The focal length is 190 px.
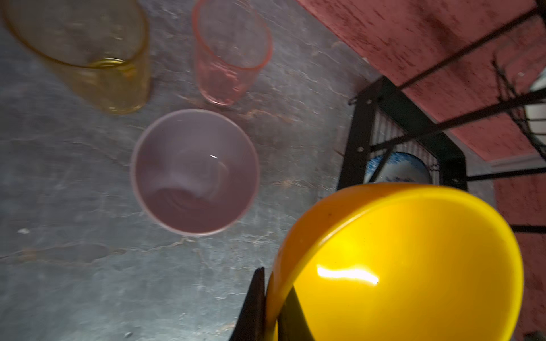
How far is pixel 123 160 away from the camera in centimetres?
21.1

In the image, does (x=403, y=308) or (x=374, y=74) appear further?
(x=374, y=74)

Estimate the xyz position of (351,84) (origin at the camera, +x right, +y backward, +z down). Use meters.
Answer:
(0.171, -0.412, -0.169)

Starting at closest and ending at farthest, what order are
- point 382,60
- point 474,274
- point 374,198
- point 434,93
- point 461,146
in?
point 374,198 < point 474,274 < point 382,60 < point 434,93 < point 461,146

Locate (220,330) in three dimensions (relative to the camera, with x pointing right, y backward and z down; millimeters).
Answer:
(-56, -216, 169)

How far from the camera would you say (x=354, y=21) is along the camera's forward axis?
1.380ft

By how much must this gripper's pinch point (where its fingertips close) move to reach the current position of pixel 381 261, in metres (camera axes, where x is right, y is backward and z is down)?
(0.067, -0.021, 0.001)

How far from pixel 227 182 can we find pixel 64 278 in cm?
16.9

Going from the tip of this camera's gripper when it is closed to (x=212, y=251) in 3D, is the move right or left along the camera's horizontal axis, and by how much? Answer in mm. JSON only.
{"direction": "left", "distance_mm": 69}

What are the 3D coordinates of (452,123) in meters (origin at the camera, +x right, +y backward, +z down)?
(0.185, -0.195, -0.043)

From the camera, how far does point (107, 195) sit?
19.9 cm

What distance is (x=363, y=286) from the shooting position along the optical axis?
0.384 ft

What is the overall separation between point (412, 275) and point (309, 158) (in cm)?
22.4

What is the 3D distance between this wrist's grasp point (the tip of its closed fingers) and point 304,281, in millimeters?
25

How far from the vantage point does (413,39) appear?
0.418 metres

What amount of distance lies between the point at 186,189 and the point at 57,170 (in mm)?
117

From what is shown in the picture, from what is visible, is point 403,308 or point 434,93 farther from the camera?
point 434,93

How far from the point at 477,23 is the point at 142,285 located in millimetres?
661

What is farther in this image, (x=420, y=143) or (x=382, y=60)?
(x=382, y=60)

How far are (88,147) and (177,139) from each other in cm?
8.8

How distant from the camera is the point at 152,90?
0.239m

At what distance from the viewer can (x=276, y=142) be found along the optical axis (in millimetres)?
301

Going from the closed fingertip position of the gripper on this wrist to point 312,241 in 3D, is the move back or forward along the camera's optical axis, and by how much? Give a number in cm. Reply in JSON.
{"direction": "back", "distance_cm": 2.9}

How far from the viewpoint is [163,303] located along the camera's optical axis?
200 mm

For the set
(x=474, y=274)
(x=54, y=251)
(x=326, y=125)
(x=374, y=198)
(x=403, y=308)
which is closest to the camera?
(x=374, y=198)

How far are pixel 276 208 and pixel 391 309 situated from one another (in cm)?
17.8

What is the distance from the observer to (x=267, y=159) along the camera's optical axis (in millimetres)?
288
